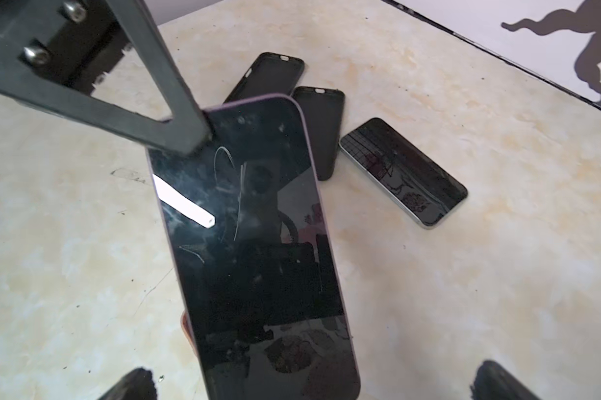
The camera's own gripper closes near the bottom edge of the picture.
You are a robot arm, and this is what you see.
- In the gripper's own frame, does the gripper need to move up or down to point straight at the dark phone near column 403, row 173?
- Down
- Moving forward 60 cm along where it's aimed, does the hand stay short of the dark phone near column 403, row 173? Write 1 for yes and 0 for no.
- 0
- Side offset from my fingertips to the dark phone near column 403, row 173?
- Right by 10.6 cm
